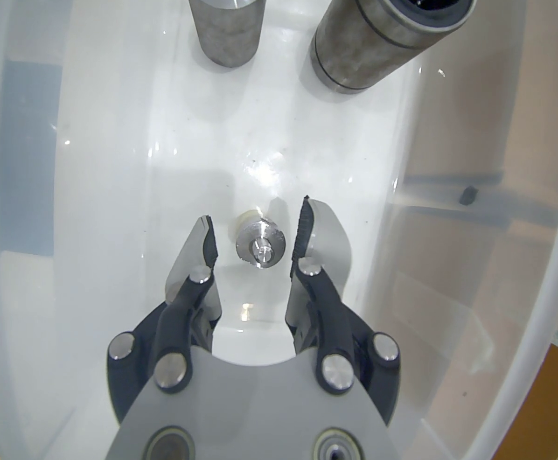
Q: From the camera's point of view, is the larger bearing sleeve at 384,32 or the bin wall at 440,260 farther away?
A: The more distant is the bin wall.
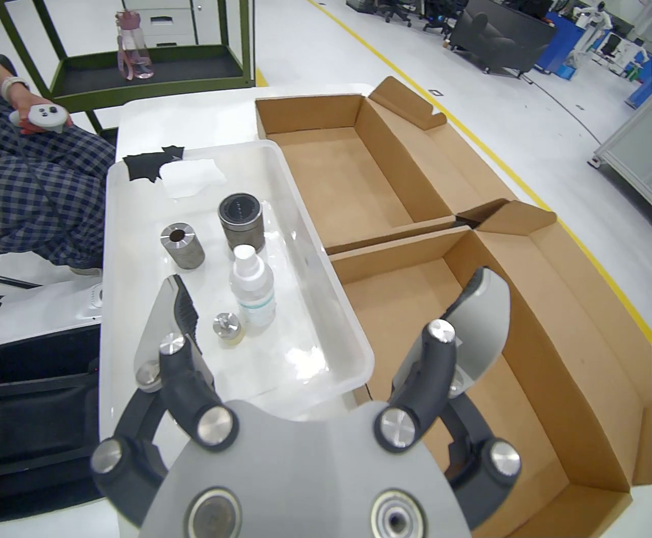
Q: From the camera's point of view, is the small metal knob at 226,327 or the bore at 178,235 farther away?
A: The more distant is the bore.
